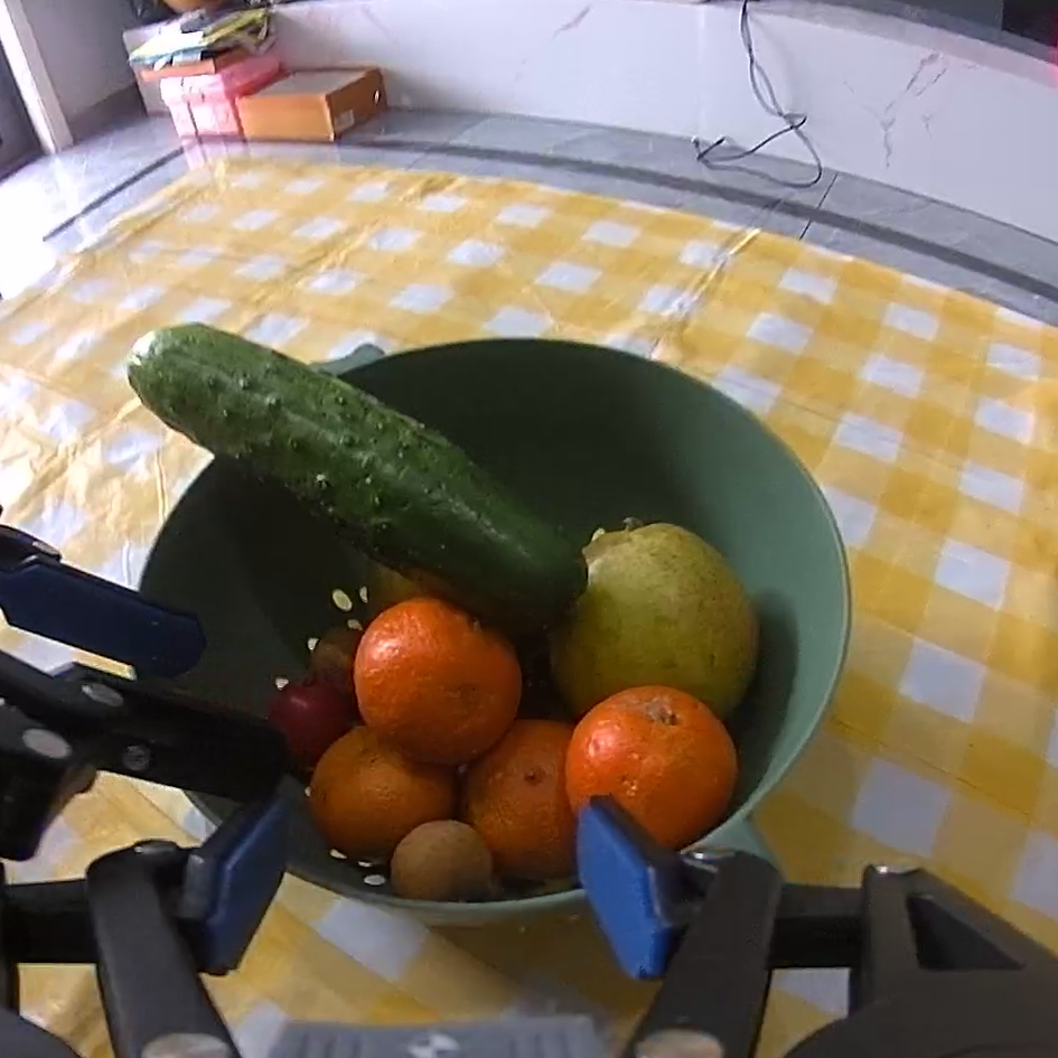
The camera is separated from the green bowl by 28.3 cm.
The width across the cucumber works out to 3.5 cm.
Out of the yellow-green fruit at (662, 610) and the tangerine at (656, 751), the one further from the camera is the yellow-green fruit.
The camera depth at the cucumber is 21.7 cm.
